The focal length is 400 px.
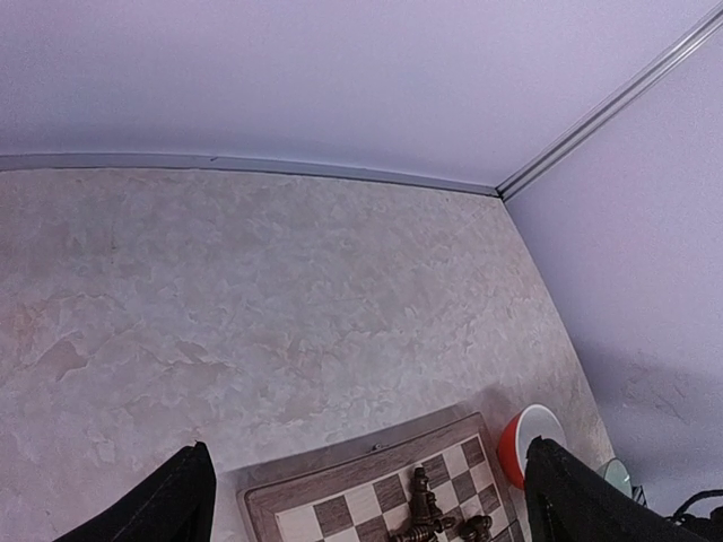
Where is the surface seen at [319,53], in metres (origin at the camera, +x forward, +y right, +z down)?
(0.372, -0.045, -0.227)

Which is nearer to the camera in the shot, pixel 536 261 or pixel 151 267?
pixel 151 267

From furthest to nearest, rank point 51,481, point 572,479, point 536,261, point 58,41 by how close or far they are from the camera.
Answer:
1. point 536,261
2. point 58,41
3. point 51,481
4. point 572,479

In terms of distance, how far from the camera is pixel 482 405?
1.560ft

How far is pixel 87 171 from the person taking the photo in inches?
12.76

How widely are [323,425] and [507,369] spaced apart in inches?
12.28

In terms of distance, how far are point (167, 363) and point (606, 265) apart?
772 mm

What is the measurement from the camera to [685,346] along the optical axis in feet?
1.887

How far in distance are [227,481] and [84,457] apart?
4.54 inches

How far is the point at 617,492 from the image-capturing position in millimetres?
61

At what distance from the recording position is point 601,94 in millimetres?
610

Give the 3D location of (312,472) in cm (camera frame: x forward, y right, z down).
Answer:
(29.7, -4.1, 16.4)

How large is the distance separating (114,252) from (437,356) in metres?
0.372

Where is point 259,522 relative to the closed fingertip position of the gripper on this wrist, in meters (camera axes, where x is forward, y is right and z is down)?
(0.156, -0.078, 0.136)

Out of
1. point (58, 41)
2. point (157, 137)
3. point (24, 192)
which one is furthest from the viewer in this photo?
point (157, 137)

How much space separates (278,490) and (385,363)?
19.0 centimetres

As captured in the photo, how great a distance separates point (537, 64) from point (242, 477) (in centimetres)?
62.0

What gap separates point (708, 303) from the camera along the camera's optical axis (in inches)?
21.16

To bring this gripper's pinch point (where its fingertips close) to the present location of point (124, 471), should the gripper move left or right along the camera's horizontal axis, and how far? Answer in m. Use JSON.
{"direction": "left", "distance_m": 0.178}

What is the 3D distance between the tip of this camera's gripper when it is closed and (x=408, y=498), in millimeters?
286

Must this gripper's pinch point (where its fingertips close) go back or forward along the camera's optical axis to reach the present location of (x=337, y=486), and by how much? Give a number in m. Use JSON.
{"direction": "forward", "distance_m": 0.206}

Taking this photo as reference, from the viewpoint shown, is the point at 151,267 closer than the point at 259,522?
No

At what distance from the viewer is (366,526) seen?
292 mm

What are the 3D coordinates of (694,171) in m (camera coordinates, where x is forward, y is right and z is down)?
(0.541, 0.610, -0.185)

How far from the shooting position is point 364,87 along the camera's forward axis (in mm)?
443

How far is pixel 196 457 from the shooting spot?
0.088 meters
